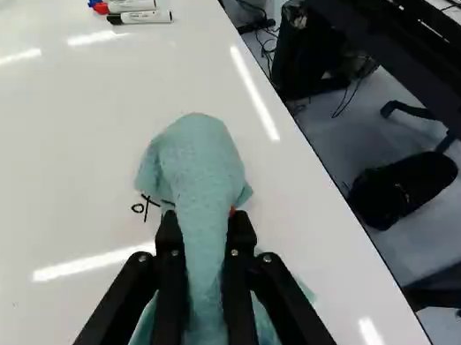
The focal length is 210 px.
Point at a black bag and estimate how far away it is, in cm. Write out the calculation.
Pixel: (388, 191)
Endpoints: (389, 165), (418, 208)
Apparent size = sqrt((418 - 389)^2 + (208 - 165)^2) = 52 px
Actual size ≈ 19.3 cm
Distance = focal length * actual size / apparent size = 210 * 19.3 / 52 = 77.9 cm
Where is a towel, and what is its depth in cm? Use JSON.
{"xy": [192, 167], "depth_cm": 14.3}
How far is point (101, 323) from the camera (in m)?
0.091
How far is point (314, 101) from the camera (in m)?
1.297
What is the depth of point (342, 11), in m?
0.607
